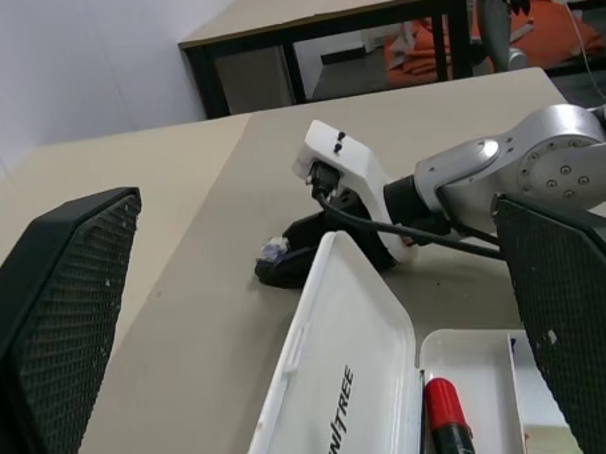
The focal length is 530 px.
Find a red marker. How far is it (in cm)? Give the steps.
Position in the image: (452, 433)
Edge pixels: (434, 441), (471, 432)
Size in pixels = √((471 − 434)² + (441 − 432)²) = 38 px
True size ≈ 1.8 cm
Depth = focal length × true size / size in pixels = 530 × 1.8 / 38 = 25.1 cm
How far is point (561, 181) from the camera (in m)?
0.30
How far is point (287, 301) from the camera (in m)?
0.36
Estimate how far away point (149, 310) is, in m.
0.40
